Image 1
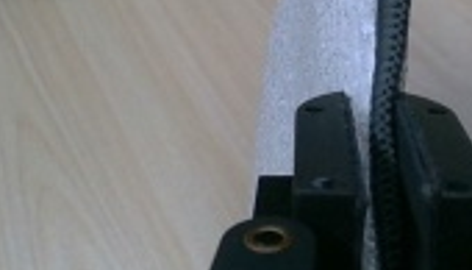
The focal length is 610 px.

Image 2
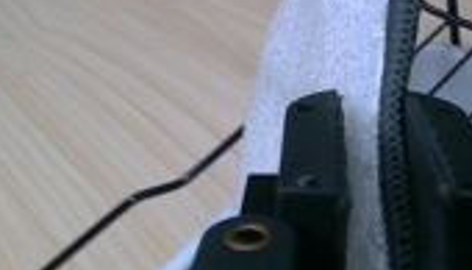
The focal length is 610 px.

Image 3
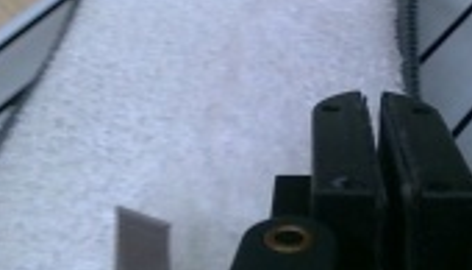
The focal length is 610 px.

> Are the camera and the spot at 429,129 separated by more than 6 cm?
Yes.
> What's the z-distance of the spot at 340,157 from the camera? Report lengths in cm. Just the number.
8.2
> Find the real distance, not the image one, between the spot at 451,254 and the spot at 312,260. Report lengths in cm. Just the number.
1.8
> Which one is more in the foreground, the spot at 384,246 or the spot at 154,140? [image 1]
spot at 384,246
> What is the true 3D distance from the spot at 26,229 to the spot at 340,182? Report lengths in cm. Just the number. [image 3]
6.1
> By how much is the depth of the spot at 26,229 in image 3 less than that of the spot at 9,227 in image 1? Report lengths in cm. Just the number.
13.7
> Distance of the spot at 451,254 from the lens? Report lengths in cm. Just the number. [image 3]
7.1
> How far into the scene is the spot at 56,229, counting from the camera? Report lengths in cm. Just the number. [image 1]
24.1
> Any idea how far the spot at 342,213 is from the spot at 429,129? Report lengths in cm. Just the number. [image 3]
2.1
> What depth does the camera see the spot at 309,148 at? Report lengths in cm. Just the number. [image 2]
8.3
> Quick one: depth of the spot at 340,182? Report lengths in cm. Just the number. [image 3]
7.6
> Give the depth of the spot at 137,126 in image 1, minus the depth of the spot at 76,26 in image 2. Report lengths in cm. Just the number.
-10.8
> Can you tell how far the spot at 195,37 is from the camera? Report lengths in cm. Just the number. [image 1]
27.7
